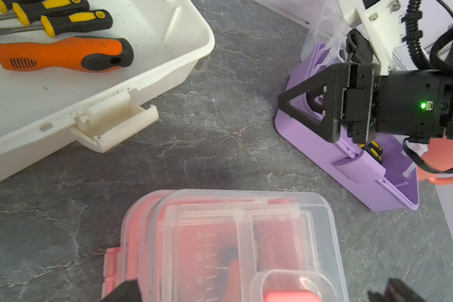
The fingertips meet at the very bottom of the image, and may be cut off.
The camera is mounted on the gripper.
[INFO] required lateral move for the purple toolbox at (x=376, y=182): right
[INFO] approach-axis distance from the fingertips to the purple toolbox at (x=376, y=182): 25.1cm
